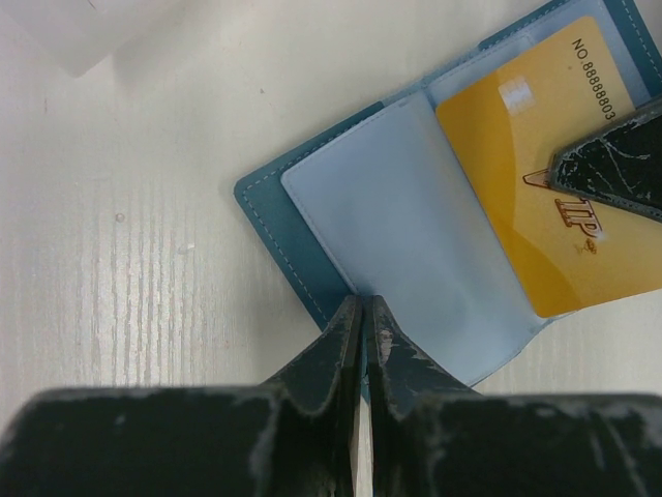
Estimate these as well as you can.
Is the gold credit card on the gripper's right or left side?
Right
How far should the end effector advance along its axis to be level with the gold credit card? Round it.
1 centimeter
